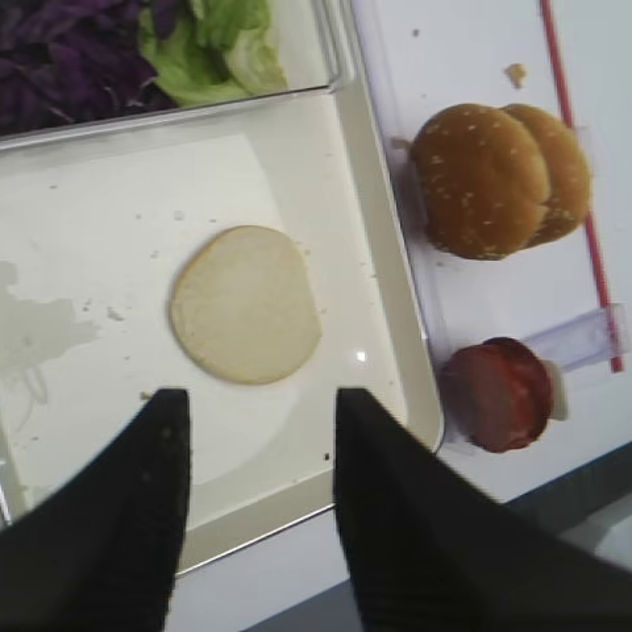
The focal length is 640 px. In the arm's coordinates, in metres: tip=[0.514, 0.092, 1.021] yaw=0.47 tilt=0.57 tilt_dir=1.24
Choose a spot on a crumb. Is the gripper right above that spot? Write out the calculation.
Crumb: at (516, 73)
Going straight down, the gripper lands at: (67, 346)
Error right in the picture ≈ 0.303 m
Error up in the picture ≈ 0.178 m
Picture right, in the arm's axes = (cos(yaw), sin(yaw)) = (cos(0.47), sin(0.47)) = (0.892, 0.453)
Picture up, in the arm's axes = (-sin(yaw), cos(yaw)) = (-0.453, 0.892)
Move = error right · picture right + error up · picture up = 0.303 · (0.892, 0.453) + 0.178 · (-0.453, 0.892) = (0.190, 0.296) m
New position = tip + move = (0.514, 0.092) + (0.190, 0.296) = (0.704, 0.388) m
Distance to move = √(0.190² + 0.296²) = 0.352 m
Lined up (within 0.02 m)? 0.352 ≥ 0.02, so no
